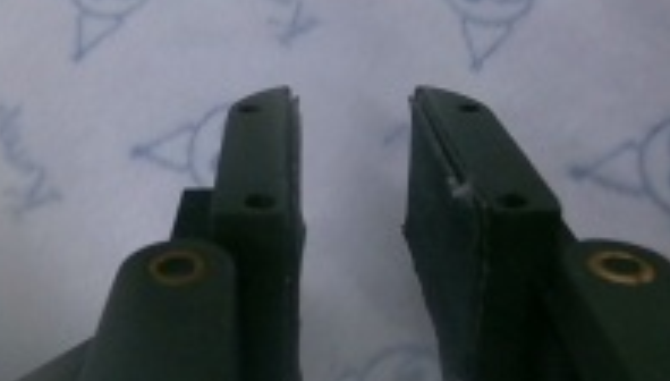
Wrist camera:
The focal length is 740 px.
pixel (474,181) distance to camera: 0.080 m
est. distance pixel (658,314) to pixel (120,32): 0.133 m
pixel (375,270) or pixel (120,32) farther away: pixel (120,32)
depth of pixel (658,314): 0.066 m
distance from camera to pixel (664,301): 0.067 m
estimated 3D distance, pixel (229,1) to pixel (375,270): 0.074 m
